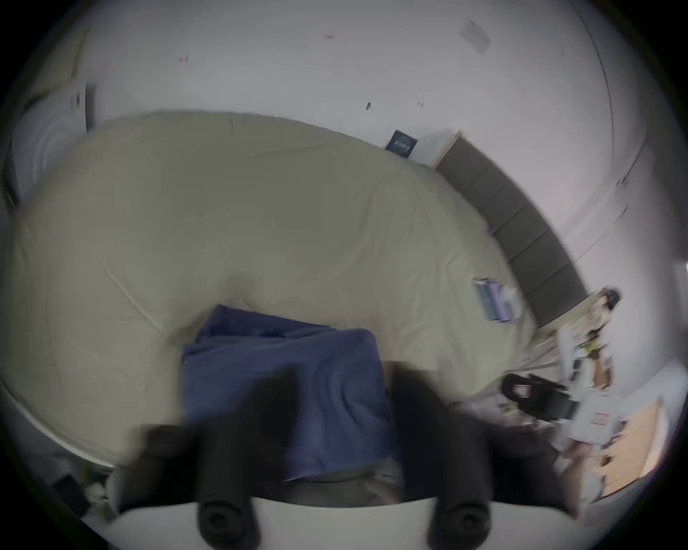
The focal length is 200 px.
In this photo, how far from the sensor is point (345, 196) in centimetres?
50.6

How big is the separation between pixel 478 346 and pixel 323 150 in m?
0.795

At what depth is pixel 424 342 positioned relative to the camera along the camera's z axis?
0.379m

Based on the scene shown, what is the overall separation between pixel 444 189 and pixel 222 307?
125.3 centimetres

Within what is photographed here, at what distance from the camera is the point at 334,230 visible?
0.416 metres

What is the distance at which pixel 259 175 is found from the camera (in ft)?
1.299

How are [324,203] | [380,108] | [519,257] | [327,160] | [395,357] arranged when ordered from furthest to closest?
[380,108] → [519,257] → [327,160] → [324,203] → [395,357]

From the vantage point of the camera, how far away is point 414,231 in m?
0.590

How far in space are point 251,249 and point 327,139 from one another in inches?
26.89

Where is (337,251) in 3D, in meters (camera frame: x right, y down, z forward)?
(-0.014, -0.046, 0.387)

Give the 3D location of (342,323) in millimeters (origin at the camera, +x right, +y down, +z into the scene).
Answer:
(-3, 75, 311)

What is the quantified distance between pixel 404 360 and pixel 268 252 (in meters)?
0.296

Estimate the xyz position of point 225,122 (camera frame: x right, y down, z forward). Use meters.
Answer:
(-0.399, -0.512, 0.476)

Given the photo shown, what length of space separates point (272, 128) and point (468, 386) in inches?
38.86

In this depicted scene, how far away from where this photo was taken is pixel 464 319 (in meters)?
0.495

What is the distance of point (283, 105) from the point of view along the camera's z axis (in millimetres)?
751

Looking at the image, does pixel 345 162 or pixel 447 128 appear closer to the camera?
pixel 345 162

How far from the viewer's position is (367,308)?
35.2 centimetres

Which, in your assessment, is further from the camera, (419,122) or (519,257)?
(419,122)

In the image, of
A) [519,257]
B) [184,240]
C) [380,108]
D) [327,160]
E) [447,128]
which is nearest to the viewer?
[184,240]

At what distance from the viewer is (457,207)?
0.942 meters

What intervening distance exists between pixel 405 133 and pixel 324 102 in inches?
21.10

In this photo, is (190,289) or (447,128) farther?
(447,128)
